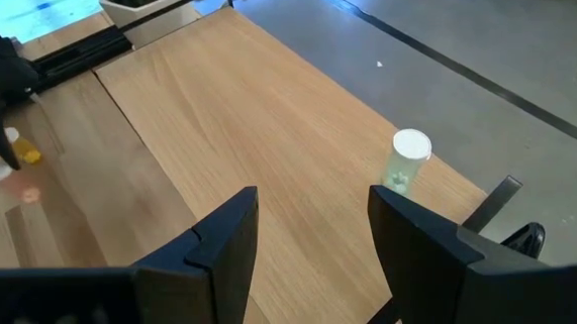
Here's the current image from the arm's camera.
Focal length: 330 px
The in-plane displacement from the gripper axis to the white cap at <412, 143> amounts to 7.8 centimeters right and 2.6 centimeters down.
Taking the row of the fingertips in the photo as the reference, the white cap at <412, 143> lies above it.
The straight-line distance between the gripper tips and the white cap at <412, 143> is 14.6 centimeters.
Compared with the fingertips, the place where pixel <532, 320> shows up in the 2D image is lower.
